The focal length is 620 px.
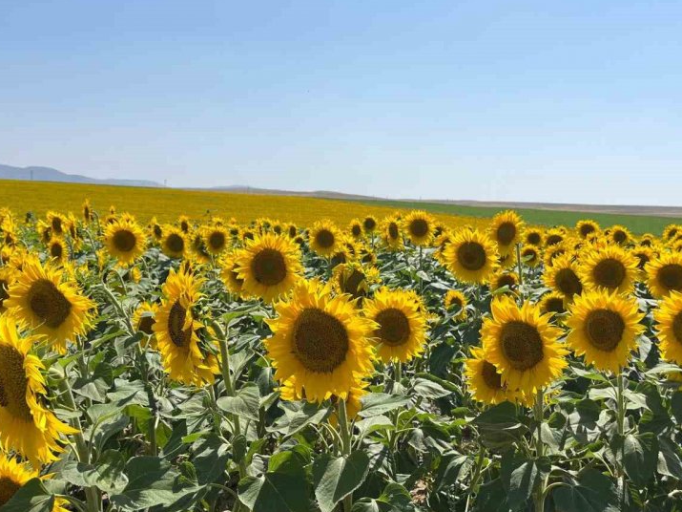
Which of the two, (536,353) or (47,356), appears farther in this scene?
(536,353)

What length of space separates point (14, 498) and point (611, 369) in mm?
2925

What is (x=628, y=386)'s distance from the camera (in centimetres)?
428

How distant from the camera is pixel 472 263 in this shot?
21.4ft

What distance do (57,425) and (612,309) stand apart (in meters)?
2.86

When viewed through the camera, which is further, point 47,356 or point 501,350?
point 501,350

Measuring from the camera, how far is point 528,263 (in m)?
8.48

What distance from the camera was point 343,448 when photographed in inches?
105

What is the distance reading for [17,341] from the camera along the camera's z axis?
234 cm

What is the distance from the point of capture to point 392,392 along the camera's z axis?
12.7 feet

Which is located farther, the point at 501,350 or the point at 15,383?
the point at 501,350

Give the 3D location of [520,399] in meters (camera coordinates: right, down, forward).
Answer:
(0.98, 0.79, 3.39)

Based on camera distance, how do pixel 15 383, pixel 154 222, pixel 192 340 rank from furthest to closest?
pixel 154 222 → pixel 192 340 → pixel 15 383

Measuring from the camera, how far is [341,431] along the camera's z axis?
269 cm

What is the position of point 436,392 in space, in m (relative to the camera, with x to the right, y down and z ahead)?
(0.56, 0.79, 3.60)

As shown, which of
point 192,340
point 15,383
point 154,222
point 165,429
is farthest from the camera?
point 154,222

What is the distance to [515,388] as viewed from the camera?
3.20 metres

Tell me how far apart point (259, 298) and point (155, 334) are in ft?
4.36

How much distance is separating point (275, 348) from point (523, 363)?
132 cm

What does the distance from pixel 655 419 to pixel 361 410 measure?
1683 mm

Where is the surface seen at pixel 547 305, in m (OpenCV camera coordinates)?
(1.82, 0.43, 5.43)

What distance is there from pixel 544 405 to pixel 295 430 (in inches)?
60.7

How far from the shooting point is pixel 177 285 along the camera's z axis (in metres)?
3.08
